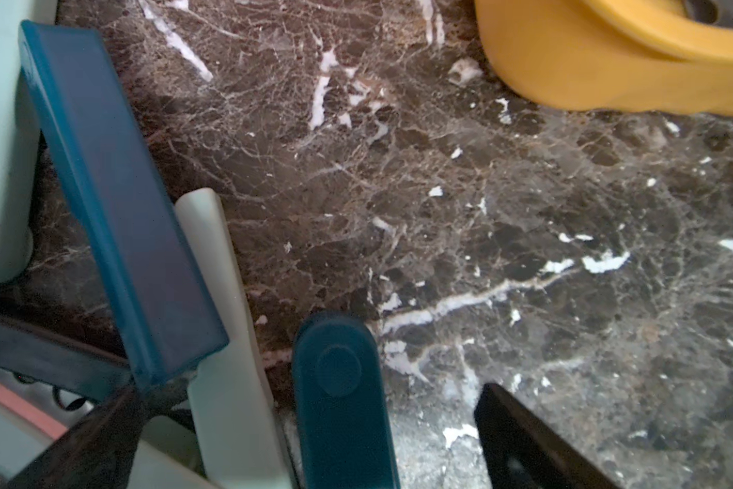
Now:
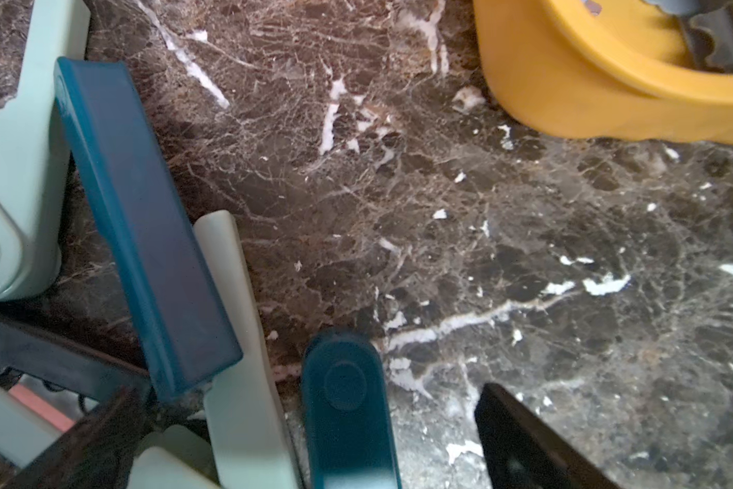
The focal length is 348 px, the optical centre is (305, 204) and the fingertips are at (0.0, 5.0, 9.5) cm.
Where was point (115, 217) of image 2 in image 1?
[88, 198]
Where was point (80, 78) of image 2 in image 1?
[47, 44]
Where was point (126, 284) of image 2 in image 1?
[102, 269]
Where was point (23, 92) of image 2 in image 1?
out of view
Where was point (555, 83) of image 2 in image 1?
[560, 47]
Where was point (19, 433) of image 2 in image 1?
out of view
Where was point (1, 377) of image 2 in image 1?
out of view
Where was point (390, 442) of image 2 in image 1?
[386, 430]
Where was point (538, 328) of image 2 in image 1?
[537, 308]
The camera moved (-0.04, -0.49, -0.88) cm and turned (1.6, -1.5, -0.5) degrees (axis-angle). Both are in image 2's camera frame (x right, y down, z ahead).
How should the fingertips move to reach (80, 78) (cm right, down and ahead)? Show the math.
Same point in image 1: (47, 44)
Lens distortion: small
Without the rotation = (47, 44) rotated by (-1.6, 1.5, 0.5) degrees = (65, 56)
Disparity in y = 56 − 78 = -22 px
Pixels from centre = 56 − 204 = -148 px
Depth = (focal length × move down − pixels from centre × move ahead) / disparity = (348 × (-0.49) − (-148) × (-0.88)) / (-22) = (-170.52 − 130.24) / (-22) = -300.76 / (-22) = 13.7 cm
Right of the camera ≈ -8.9 cm
Down from the camera ≈ -4.7 cm
From the fingertips = (right, down, depth) − fingertips = (-8.9, -4.7, 13.7) − (0.0, 5.0, 9.5) = (-8.9, -9.7, 4.2) cm
Between the fingers? no
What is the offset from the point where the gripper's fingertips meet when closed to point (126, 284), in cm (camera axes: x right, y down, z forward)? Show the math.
Same point in image 1: (102, 269)
Lens distortion: small
Without the rotation = (102, 269) rotated by (-1.6, 1.5, 0.5) degrees = (112, 276)
Disparity in x = 112 − 126 = -14 px
Pixels from centre = 112 − 305 = -193 px
Depth = (focal length × move right − pixels from centre × move ahead) / disparity = (348 × (-0.04) − (-193) × (-0.88)) / (-14) = (-13.92 − 169.84) / (-14) = -183.76 / (-14) = 13.1 cm
Right of the camera ≈ -6.8 cm
Down from the camera ≈ 2.8 cm
From the fingertips = (right, down, depth) − fingertips = (-6.8, 2.8, 13.1) − (0.0, 5.0, 9.5) = (-6.8, -2.2, 3.6) cm
Between the fingers? no
